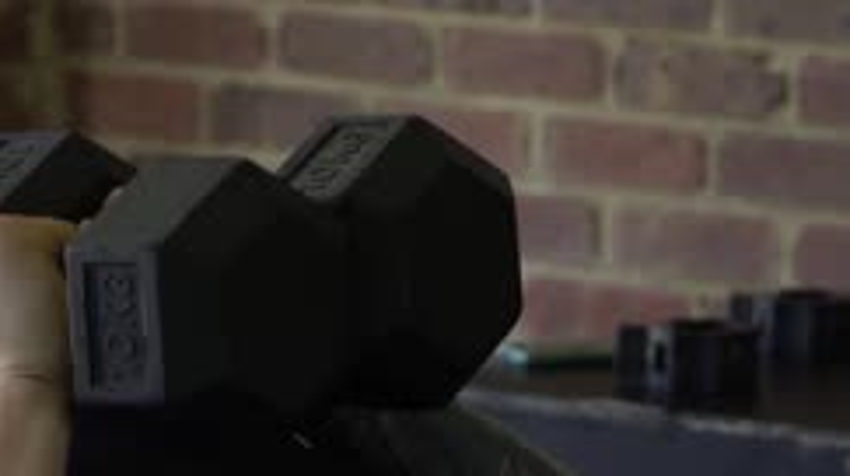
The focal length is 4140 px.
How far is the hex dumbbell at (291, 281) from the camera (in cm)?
240.9
